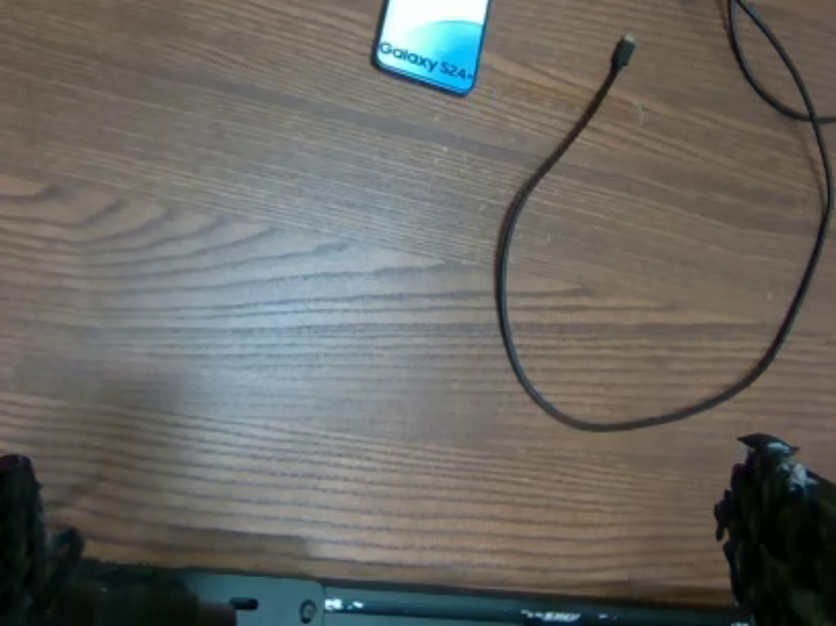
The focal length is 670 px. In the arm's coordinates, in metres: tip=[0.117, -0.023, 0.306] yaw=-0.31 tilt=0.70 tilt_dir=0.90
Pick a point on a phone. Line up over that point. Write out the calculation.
Phone: pixel (435, 15)
Going straight down, the gripper lands at: (208, 411)
Error right in the image ≈ 0.141 m
Error up in the image ≈ 0.276 m
Image right, in the arm's axes = (cos(yaw), sin(yaw)) = (cos(-0.31), sin(-0.31)) = (0.952, -0.305)
Image up, in the arm's axes = (-sin(yaw), cos(yaw)) = (0.305, 0.952)
Move = error right × image right + error up × image up = 0.141 × (0.952, -0.305) + 0.276 × (0.305, 0.952) = (0.218, 0.220) m
New position = tip + move = (0.117, -0.023) + (0.218, 0.220) = (0.335, 0.197) m
Distance to move = √(0.218² + 0.220²) = 0.310 m
Lined up already (within 0.02 m)? 0.310 ≥ 0.02, so no
